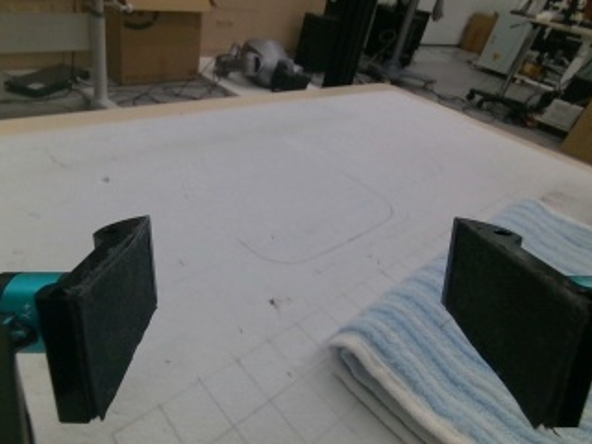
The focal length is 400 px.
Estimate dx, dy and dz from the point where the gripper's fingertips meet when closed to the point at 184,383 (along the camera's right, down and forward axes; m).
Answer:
(-0.047, 0.061, 0.052)

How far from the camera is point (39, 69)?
1983mm

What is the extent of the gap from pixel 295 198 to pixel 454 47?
5.319m

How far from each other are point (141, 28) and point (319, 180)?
2.148m

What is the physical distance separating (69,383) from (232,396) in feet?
0.371

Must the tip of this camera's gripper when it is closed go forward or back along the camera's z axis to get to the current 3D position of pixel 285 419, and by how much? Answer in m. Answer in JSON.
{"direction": "forward", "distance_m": 0.051}

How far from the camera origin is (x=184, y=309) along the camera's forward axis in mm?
199

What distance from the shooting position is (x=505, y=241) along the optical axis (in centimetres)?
9.0

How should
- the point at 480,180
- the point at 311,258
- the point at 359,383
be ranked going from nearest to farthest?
1. the point at 359,383
2. the point at 311,258
3. the point at 480,180

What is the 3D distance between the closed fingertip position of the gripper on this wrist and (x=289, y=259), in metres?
0.139

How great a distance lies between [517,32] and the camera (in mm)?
4002

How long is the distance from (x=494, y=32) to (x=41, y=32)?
419.6 cm

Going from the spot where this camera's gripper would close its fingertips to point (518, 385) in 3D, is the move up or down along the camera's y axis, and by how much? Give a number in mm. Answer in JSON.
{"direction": "down", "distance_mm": 23}

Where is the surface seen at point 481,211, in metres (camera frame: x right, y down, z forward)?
(0.162, -0.009, 0.368)

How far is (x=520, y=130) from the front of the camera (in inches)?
120.75

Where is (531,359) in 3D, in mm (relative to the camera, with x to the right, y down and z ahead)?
(43, 25, 76)

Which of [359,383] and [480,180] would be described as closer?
[359,383]

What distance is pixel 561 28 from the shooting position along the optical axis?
347.7cm

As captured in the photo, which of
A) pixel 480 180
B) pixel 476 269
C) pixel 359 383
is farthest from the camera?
pixel 480 180

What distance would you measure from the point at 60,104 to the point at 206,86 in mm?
869

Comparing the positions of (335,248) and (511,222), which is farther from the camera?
(511,222)

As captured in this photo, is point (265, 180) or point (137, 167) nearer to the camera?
point (137, 167)

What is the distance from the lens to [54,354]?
0.063 metres

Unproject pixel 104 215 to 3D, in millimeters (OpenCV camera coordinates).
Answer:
(-121, -4, 244)

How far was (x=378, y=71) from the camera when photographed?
336.9 centimetres

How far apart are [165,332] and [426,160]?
0.347 m

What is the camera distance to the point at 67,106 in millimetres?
1801
